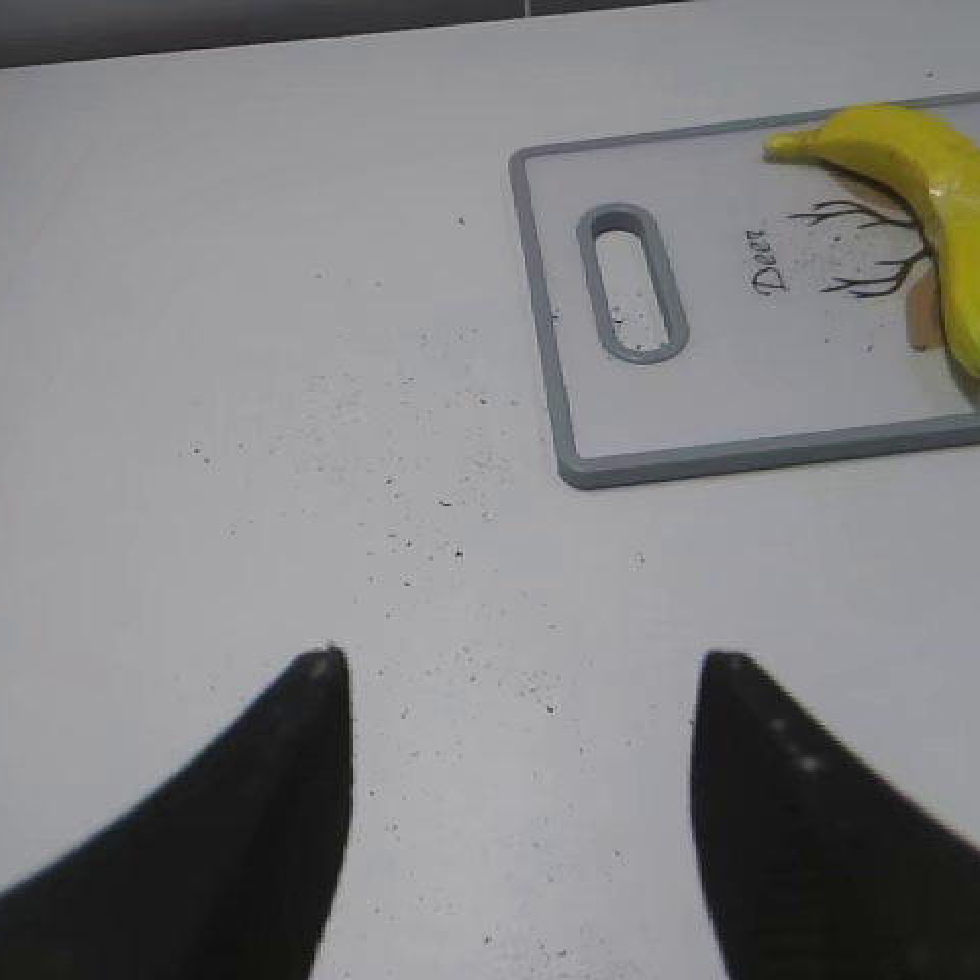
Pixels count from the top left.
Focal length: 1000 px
Approach-axis distance from fingertips to the cutting board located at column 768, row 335, please. Tell me briefly.
Answer: The cutting board: 0.339 metres.
In end-effector terms, how much left/right and up/down until the tool tip points at the yellow banana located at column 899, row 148? Tell me briefly.
Answer: Move 0.182 metres to the right and 0.043 metres up.
Suppose you drive the end effector forward by 0.8 metres. Would you still come up short of the yellow banana? True or false?
Answer: False.
Find the left/right offset of the cutting board relative to the tips of the gripper. Tell me briefly.
Answer: Maybe 0.114 metres to the right.
